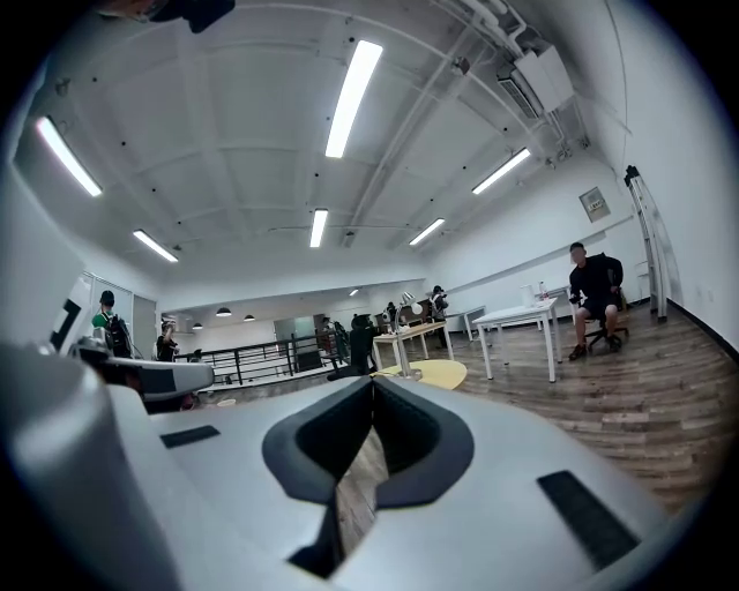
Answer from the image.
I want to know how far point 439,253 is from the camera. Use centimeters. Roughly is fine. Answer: 533 cm
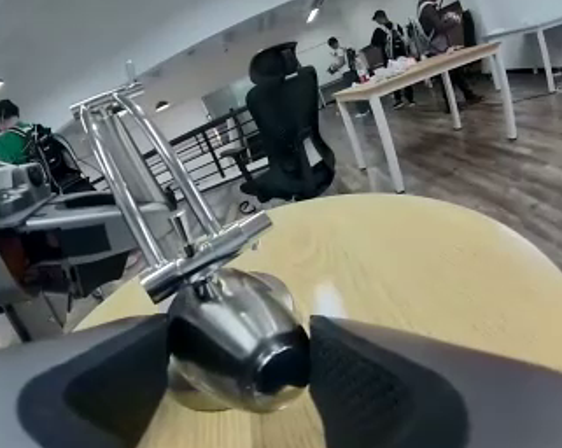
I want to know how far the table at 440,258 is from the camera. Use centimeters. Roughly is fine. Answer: 26 cm
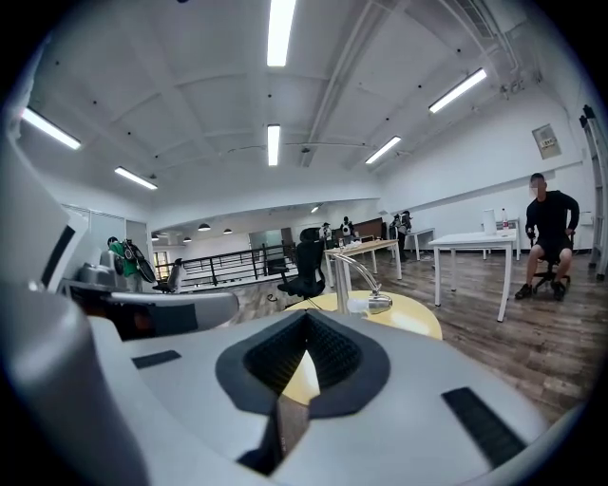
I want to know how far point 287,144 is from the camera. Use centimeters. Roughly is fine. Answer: 257 cm
